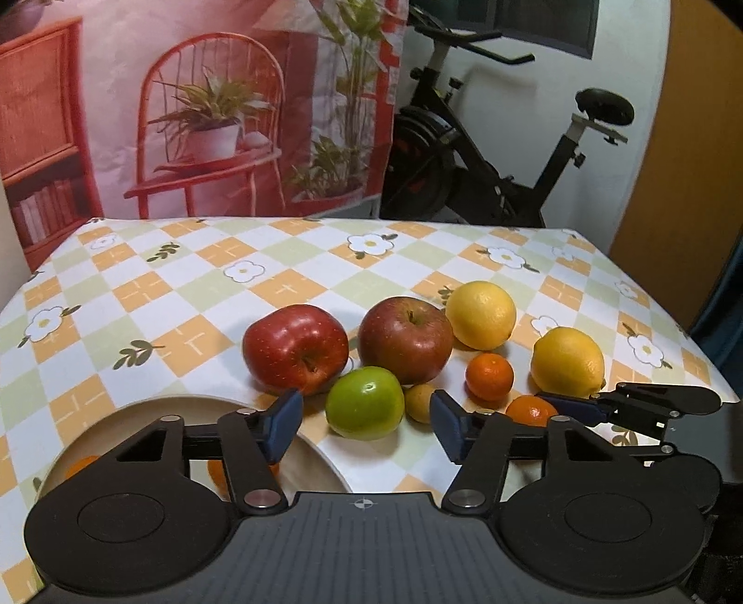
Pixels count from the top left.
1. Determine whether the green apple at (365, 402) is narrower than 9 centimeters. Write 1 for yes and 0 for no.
1
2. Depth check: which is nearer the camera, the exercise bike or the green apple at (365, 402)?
green apple
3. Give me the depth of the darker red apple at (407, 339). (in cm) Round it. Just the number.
22
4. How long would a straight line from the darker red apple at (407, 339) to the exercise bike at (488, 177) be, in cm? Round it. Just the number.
99
